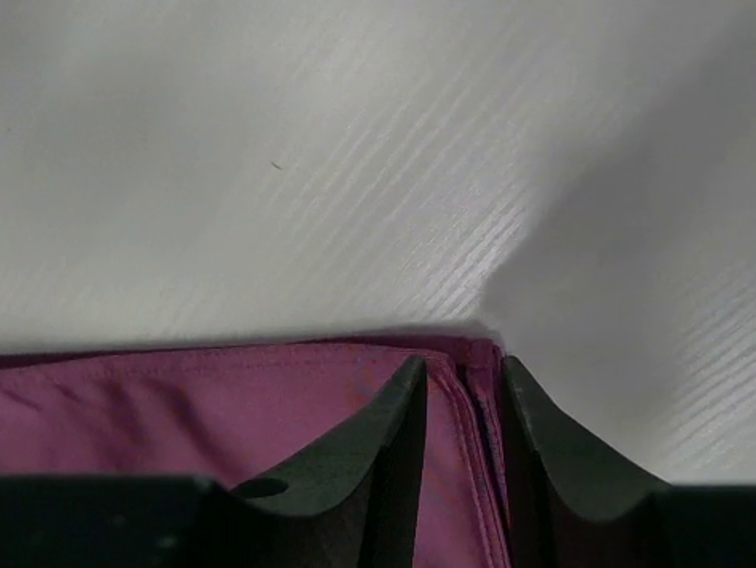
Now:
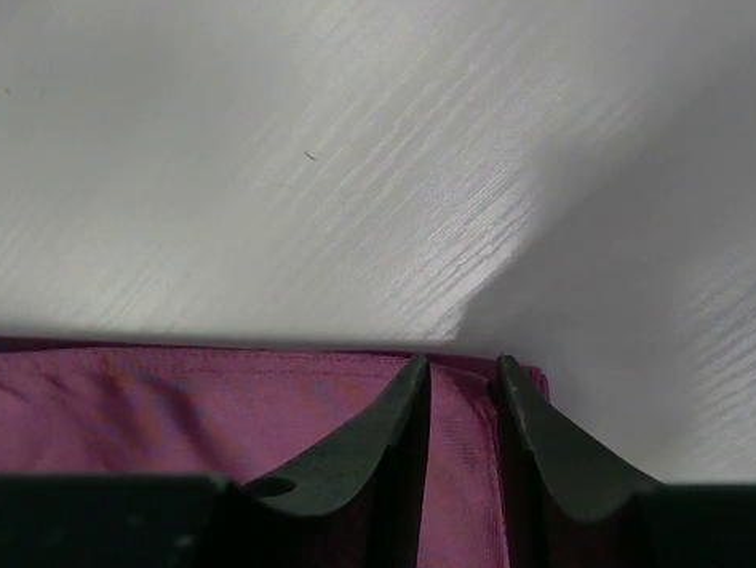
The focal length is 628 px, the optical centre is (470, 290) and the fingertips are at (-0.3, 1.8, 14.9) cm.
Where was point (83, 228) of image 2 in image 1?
[82, 247]
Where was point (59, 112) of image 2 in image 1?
[56, 147]
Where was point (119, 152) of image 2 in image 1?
[112, 178]
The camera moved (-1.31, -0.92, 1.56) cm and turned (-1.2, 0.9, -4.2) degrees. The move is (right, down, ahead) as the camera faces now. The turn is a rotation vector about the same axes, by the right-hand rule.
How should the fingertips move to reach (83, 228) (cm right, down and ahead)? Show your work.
In image 1: (82, 247)
Lens distortion: small
Corrected for the turn = (82, 247) rotated by (1.2, -0.9, 4.2) degrees = (72, 204)
Disparity in y = 204 - 228 = -24 px
Pixels from centre = 204 - 290 = -86 px
Depth = (focal length * move down - pixels from centre * move ahead) / disparity = (628 * (-0.92) - (-86) * 1.56) / (-24) = (-577.76 - (-134.16)) / (-24) = -443.6 / (-24) = 18.5 cm
Right of the camera = (x - centre x) * depth / focal length = (83 - 470) * 18.5 / 628 = -11.4 cm
Down from the camera = (y - centre y) * depth / focal length = (228 - 290) * 18.5 / 628 = -1.8 cm
From the fingertips = (right, down, depth) - fingertips = (-11.4, -1.8, 18.5) - (-0.3, 1.8, 14.9) = (-11.1, -3.6, 3.6) cm
Between the fingers? no
